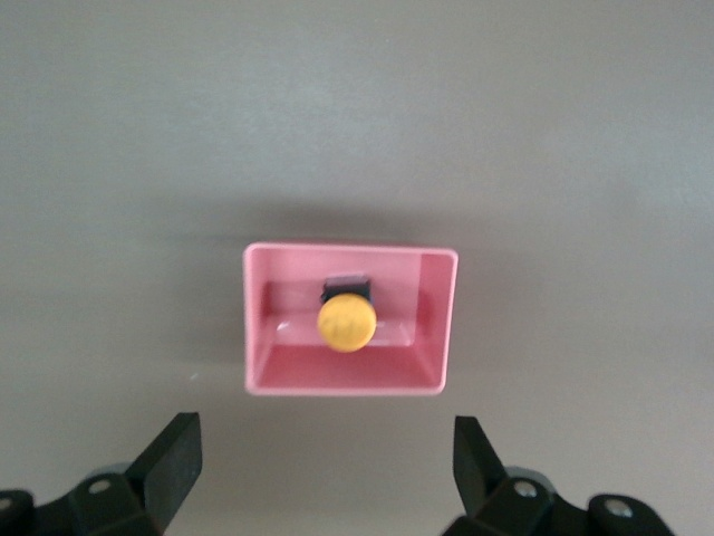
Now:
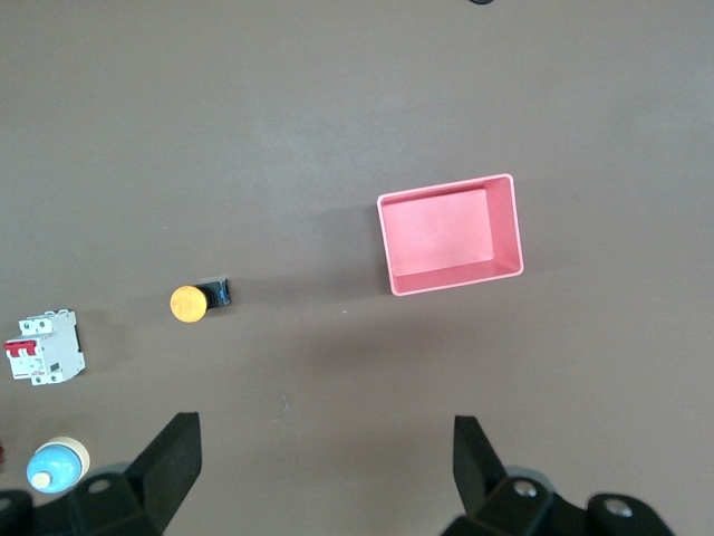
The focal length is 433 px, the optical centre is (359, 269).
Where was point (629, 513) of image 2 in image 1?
on the gripper
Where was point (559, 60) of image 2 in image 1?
[563, 94]
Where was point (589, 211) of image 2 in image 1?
[551, 307]
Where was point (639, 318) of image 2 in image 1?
[577, 449]
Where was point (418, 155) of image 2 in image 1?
[337, 182]
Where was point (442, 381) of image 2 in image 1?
[311, 485]
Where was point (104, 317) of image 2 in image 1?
out of view
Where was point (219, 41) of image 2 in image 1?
out of view
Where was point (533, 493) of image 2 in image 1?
on the gripper
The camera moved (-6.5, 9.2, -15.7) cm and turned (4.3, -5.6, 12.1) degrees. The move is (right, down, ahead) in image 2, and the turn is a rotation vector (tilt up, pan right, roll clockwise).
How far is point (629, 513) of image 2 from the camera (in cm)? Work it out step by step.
Match in image 1: it moves with the camera, so can't triangulate
Estimated depth ≈ 9.3 cm
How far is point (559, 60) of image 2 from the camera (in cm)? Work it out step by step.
Match in image 1: (563, 94)
Lens distortion: small
Corrected for the turn = (563, 94) rotated by (-4.3, 5.6, -12.1) degrees = (570, 80)
Disparity in y = 80 - 60 = 20 px
Pixels from centre = 80 - 269 = -189 px
Depth = (focal length * move down - pixels from centre * move ahead) / disparity = (433 * 9.2 - (-189) * (-15.7)) / 20 = (3983.6 - 2967.3) / 20 = 1016.3 / 20 = 50.8 cm
